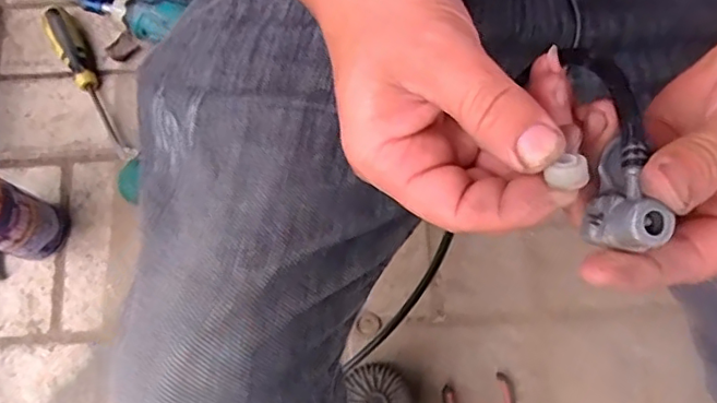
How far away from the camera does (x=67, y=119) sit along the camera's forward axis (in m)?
0.693

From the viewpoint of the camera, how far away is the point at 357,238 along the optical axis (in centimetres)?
34.4

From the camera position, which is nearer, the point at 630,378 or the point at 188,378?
the point at 188,378

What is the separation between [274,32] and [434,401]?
41.2 centimetres

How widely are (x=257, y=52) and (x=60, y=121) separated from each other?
435 millimetres

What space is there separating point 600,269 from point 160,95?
0.858ft

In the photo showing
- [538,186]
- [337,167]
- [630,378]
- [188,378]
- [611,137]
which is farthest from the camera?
[630,378]

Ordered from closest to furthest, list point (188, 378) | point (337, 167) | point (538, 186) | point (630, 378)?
1. point (538, 186)
2. point (188, 378)
3. point (337, 167)
4. point (630, 378)

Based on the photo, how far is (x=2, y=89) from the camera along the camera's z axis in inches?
27.74

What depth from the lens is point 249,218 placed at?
1.074ft

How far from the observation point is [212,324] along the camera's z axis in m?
0.304

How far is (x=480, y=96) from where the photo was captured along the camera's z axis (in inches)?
8.11

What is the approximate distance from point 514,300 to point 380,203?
0.344 meters

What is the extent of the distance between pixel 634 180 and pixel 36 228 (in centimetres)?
57.2

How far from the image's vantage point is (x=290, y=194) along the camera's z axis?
1.099 feet

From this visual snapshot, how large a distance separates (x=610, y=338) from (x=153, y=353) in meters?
0.485

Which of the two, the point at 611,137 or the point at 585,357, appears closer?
the point at 611,137

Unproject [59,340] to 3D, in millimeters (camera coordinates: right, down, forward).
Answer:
(-306, 142, 641)

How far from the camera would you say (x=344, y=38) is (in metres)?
0.233

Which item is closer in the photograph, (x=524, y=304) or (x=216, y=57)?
(x=216, y=57)

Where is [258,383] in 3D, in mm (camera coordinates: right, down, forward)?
(-50, 91, 311)

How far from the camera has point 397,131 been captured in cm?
22.5

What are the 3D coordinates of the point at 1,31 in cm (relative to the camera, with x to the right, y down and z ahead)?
(-41.4, -19.8, 73.0)
